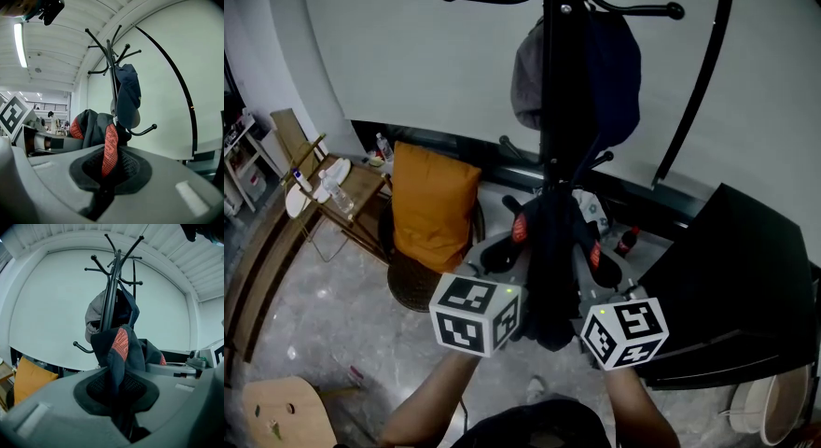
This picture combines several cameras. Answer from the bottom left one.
Input: How far is the cloth located at (121, 351) from where the picture was taken in millimeters? Return JSON.
Output: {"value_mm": 93}
Input: Compare the depth of point (99, 327) and point (55, 339). Which is farther? Return JSON.
Output: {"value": "point (55, 339)"}
Input: whether point (52, 330) is farther from the viewer than point (105, 296)
Return JSON.
Output: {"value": true}
Input: What's the distance to point (147, 283) from the camera position in millimeters? Return JSON.
Output: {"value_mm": 749}
Input: So how far away from us is point (164, 339) in this picture in millimeters? Return JSON.
Output: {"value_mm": 755}
Input: Please tell me the depth of point (147, 334) as seen from the camera. In millimeters, please. Return JSON.
Output: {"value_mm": 696}
Input: Say how far the cloth located at (121, 351) is from point (55, 339). In millimeters, please. Return JSON.
Output: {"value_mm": 684}
